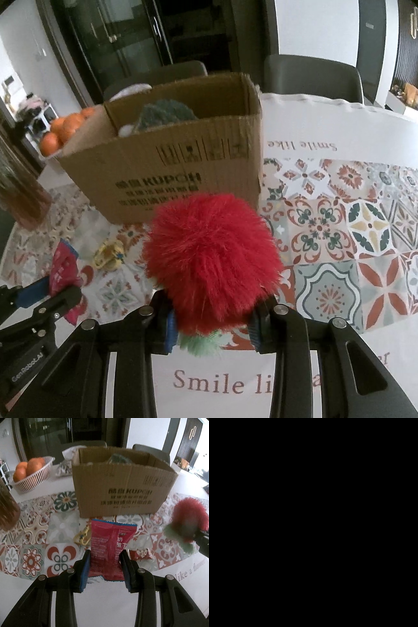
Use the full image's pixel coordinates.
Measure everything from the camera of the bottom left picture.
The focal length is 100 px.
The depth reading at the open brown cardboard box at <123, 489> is 19.1 cm.
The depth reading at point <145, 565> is 20.4 cm.
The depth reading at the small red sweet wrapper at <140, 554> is 20.1 cm.
